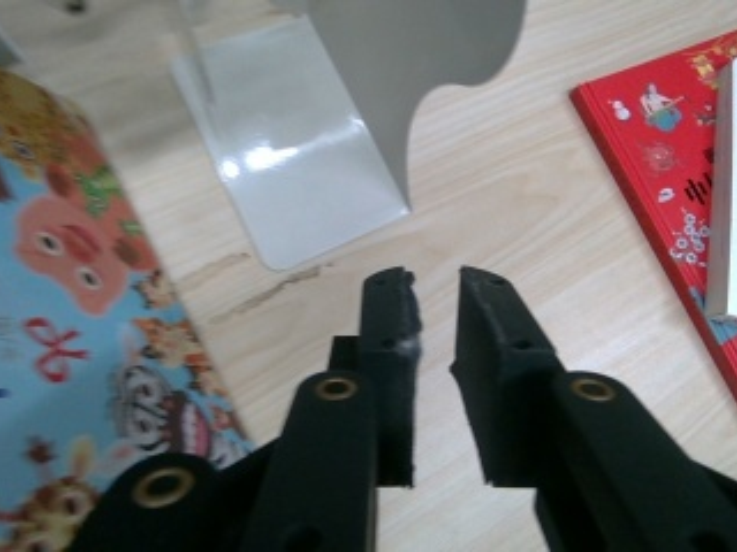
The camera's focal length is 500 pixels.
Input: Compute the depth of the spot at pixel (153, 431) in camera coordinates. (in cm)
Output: 18.3 cm.
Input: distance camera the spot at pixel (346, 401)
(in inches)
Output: 2.7 in.
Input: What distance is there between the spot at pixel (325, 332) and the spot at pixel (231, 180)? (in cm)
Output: 9.5 cm.
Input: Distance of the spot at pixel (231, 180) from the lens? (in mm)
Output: 267 mm.
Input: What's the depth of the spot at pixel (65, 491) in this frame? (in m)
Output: 0.141 m.
